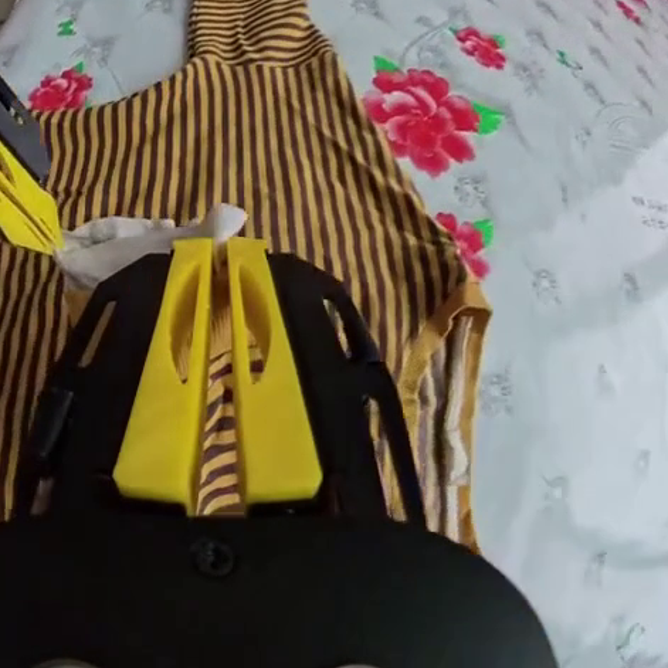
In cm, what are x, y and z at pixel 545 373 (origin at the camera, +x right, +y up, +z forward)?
(17.4, -3.7, 31.4)

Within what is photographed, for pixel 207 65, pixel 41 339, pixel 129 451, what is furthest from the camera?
pixel 207 65

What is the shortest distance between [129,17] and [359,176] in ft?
1.044

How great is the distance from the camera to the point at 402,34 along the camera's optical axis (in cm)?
36.0

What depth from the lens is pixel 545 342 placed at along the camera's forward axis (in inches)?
12.58

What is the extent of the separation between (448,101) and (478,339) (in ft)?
0.759

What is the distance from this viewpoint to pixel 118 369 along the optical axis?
0.071m

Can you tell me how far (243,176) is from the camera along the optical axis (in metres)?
0.281

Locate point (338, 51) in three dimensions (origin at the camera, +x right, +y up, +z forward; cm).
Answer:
(2.2, 27.4, 33.6)

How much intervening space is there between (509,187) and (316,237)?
0.640 feet

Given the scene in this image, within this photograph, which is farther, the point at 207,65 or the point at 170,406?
the point at 207,65

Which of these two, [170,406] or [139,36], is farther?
[139,36]

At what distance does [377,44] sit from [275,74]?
131mm

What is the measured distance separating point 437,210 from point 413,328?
0.103 meters

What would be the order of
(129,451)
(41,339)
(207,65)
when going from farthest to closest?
(207,65) > (41,339) > (129,451)

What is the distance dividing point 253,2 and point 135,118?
0.688ft

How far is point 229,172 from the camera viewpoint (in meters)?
0.279

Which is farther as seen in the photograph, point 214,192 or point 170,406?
point 214,192

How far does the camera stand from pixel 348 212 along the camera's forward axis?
29.4cm

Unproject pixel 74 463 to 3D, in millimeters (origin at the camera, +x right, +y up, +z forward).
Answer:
(-42, -24, 57)

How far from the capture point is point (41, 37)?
268 mm

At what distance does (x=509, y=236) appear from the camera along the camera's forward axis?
33.1 centimetres

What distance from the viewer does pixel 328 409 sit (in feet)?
0.255
